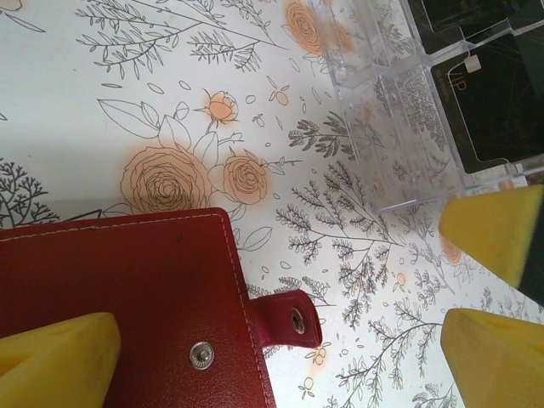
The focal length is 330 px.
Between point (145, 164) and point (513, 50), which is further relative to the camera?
point (513, 50)

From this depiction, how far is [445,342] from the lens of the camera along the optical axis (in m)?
0.092

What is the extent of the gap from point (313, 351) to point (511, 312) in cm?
29.8

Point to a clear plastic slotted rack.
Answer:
(399,119)

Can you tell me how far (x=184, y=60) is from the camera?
164 mm

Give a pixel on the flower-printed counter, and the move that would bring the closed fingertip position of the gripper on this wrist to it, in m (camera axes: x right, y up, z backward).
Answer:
(85, 93), offset (-0.076, 0.078, -0.036)

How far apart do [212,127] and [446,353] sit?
13.4cm

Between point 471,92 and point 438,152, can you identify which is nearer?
point 471,92

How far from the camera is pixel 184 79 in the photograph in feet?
0.527

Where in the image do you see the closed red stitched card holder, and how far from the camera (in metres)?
(127, 280), 0.104 metres

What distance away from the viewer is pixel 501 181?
22.9 cm

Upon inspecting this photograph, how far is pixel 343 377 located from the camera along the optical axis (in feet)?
0.577

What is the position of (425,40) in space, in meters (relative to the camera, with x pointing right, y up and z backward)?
(0.114, 0.125, -0.249)

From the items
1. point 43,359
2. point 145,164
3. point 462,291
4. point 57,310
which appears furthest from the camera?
point 462,291

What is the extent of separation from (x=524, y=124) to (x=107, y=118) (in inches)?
9.84

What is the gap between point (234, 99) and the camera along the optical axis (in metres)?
0.178

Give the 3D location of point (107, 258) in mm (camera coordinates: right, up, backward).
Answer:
(-52, -17, -103)

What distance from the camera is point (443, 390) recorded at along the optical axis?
23.0cm

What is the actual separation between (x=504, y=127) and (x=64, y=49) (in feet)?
0.847

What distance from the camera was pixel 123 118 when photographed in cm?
13.7
